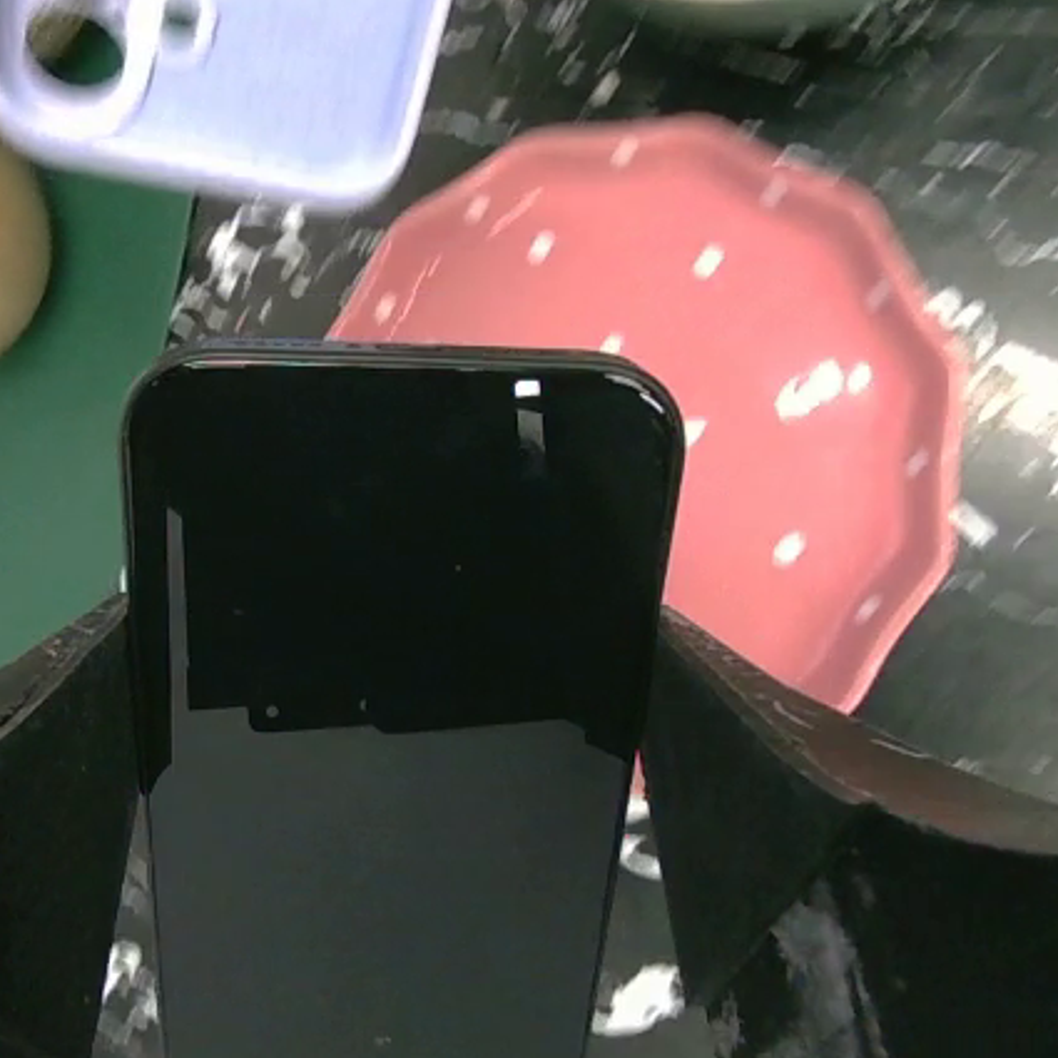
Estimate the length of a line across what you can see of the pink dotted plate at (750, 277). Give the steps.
Actual span ≈ 17.4 cm
Edges: (478, 167), (952, 546)
Apparent span = √((952 - 478)² + (546 - 167)²) = 607 px
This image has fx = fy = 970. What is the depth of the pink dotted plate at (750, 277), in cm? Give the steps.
Depth = focal length × actual span / apparent span = 970 × 17.4 / 607 = 27.8 cm
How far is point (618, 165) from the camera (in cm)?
29.0
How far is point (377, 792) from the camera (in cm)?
13.5
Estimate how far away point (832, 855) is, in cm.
8.2
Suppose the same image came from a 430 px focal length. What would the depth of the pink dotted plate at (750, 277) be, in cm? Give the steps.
Depth = focal length × actual span / apparent span = 430 × 17.4 / 607 = 12.3 cm
